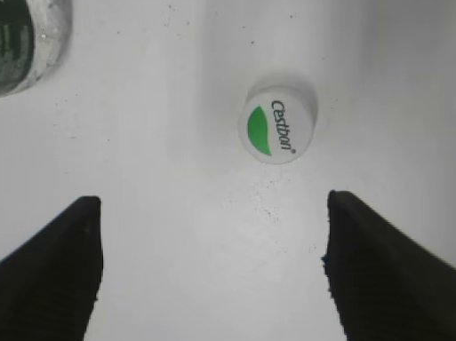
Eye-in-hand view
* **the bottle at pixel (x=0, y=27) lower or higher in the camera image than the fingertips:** higher
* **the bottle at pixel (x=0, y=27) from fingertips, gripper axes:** left: 0.075 m, up: 0.044 m and forward: 0.061 m
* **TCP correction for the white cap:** right: 0.026 m and up: 0.007 m
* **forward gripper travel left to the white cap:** 0.059 m
